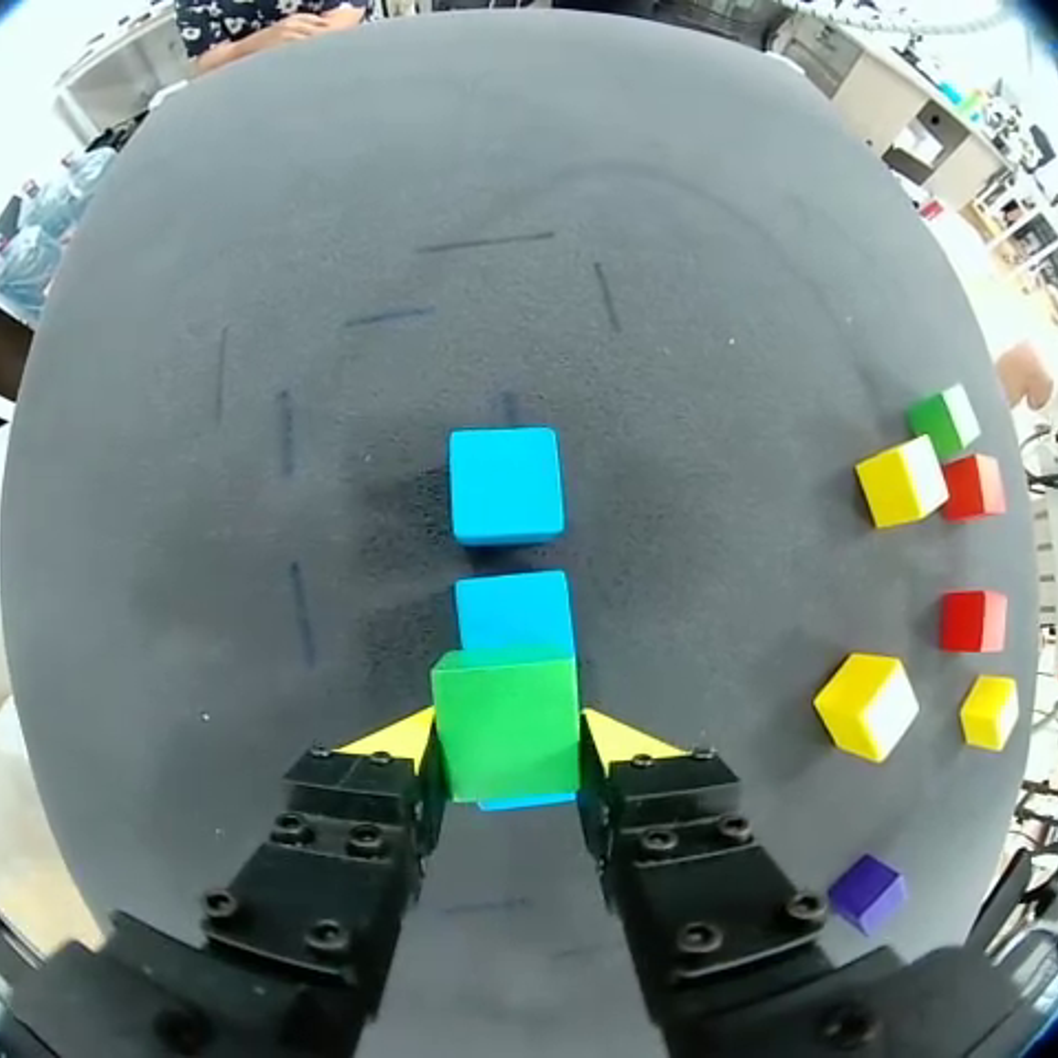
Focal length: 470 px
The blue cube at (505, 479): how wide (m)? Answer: 0.030
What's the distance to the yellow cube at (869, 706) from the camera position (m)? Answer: 0.123
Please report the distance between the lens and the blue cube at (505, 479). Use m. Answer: 0.126
